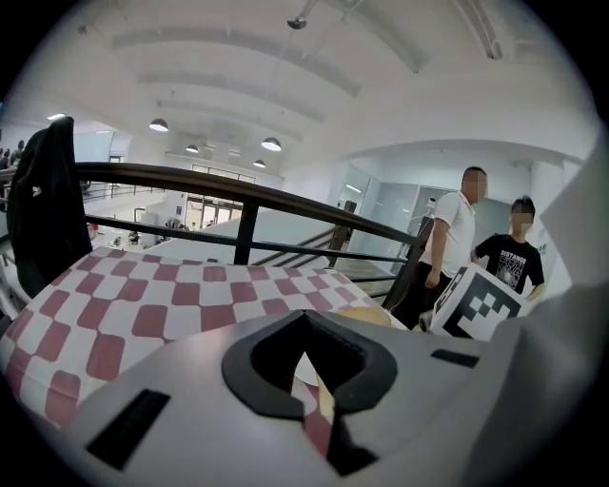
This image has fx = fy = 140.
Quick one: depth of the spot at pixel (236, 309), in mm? 286 mm
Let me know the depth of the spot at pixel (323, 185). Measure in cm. 335.7 cm
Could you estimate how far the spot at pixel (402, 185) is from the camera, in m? 3.067 m
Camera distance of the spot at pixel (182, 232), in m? 0.449 m
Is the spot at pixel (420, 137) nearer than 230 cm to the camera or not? yep
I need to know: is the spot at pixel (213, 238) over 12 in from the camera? yep
